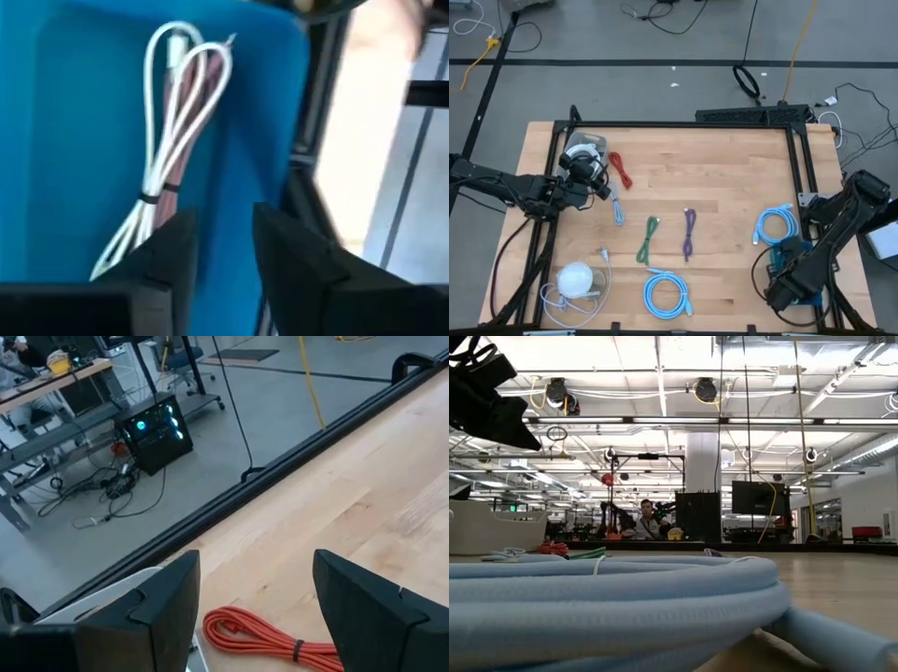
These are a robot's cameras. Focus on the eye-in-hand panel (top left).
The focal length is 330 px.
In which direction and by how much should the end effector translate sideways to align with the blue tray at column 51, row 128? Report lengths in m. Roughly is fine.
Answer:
left: 0.09
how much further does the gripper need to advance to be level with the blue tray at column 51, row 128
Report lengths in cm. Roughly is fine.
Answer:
8
